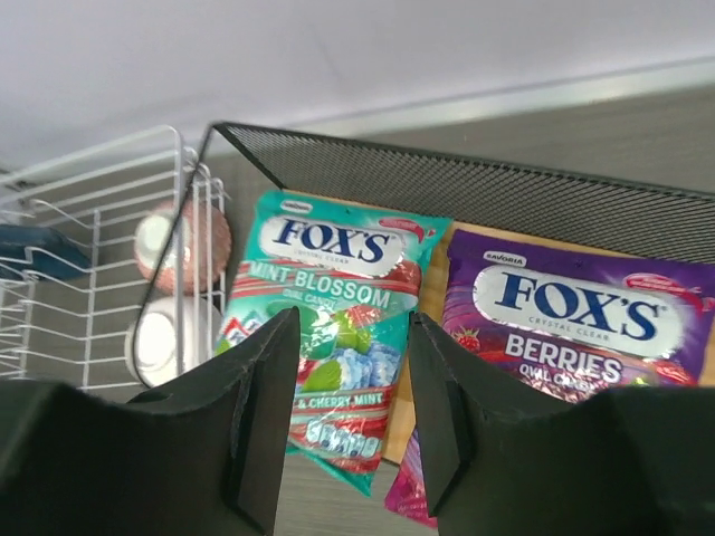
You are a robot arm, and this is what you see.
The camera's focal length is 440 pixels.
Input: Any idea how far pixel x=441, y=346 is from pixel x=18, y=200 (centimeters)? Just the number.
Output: 76.5
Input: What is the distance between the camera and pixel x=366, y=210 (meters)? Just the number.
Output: 0.288
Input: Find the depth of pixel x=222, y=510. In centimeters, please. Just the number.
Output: 7.4
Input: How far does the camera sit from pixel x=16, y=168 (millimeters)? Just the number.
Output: 694
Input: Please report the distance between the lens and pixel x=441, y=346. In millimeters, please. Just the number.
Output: 105
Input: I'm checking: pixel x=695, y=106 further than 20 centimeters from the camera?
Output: Yes.
